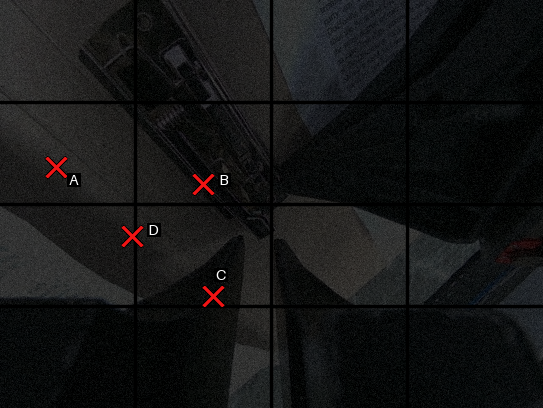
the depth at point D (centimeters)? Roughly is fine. Approximately 14 cm
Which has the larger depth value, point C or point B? Point B
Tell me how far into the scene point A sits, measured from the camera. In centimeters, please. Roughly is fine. Approximately 11 cm
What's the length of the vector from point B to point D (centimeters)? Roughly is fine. Approximately 4 cm
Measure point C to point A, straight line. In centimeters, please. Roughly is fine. Approximately 7 cm
